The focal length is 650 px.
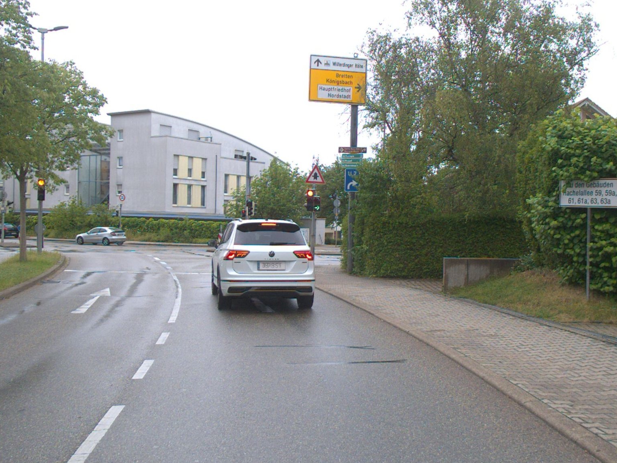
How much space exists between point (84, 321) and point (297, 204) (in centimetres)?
4440

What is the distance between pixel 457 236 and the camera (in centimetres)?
1936

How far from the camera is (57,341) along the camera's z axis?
8880mm

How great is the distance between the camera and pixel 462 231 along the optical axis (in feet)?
63.3

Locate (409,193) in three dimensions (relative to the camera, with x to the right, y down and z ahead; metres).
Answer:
(3.06, -1.10, 19.78)

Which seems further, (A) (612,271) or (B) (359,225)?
(B) (359,225)

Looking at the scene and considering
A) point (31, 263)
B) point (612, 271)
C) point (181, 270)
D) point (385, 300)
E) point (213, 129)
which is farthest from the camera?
point (213, 129)

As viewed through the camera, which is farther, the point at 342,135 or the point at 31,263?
the point at 342,135

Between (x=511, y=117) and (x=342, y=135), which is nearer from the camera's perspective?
(x=511, y=117)

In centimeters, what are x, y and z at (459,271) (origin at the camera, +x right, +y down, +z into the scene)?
(328, 83, 1419)

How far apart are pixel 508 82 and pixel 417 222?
4.67 meters

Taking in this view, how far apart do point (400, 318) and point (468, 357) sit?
334 centimetres

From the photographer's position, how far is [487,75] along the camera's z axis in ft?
58.4

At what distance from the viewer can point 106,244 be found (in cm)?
5128

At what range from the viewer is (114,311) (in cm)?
1211

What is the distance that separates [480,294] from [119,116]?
2476 inches

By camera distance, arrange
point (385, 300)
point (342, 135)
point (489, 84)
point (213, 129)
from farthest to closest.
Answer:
point (213, 129), point (342, 135), point (489, 84), point (385, 300)

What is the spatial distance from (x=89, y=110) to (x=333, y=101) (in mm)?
8593

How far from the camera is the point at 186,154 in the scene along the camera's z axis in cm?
6801

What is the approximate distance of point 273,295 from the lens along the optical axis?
11.5 meters

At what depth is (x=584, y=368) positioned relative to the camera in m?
7.00

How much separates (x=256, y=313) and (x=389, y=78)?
371 inches

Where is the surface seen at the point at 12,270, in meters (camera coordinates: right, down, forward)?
(-8.20, 1.03, 18.14)
